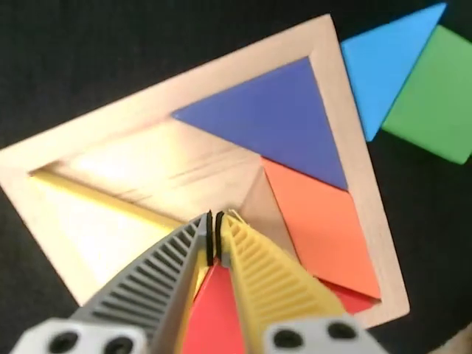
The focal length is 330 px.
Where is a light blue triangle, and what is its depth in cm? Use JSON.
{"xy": [383, 66], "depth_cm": 10.8}
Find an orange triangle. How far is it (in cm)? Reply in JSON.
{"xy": [318, 220], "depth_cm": 12.6}
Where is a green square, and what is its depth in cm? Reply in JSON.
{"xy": [436, 96], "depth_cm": 11.2}
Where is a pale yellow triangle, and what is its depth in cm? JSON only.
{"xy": [96, 229], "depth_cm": 12.3}
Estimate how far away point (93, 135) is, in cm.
11.4
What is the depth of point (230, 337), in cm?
14.0
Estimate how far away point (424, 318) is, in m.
0.140
